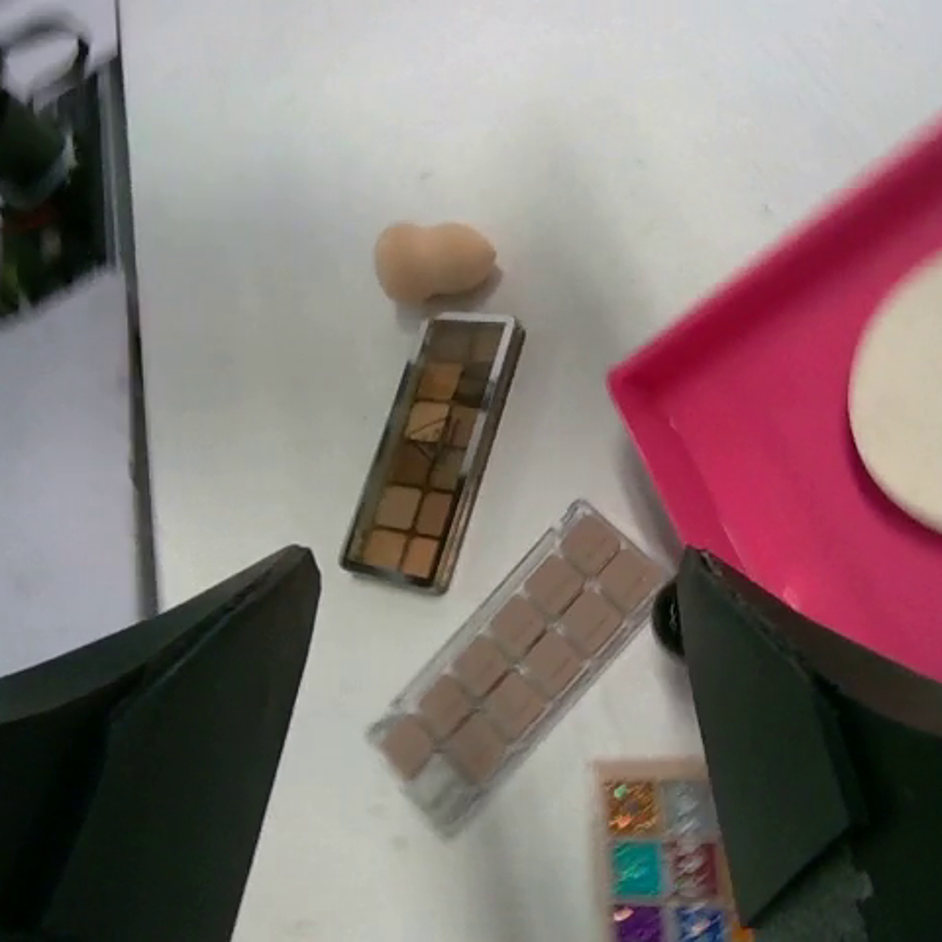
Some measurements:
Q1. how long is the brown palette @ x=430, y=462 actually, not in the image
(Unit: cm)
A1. 13.0 centimeters end to end.

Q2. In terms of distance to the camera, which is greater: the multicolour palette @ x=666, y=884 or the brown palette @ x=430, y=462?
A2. The brown palette is the more distant one.

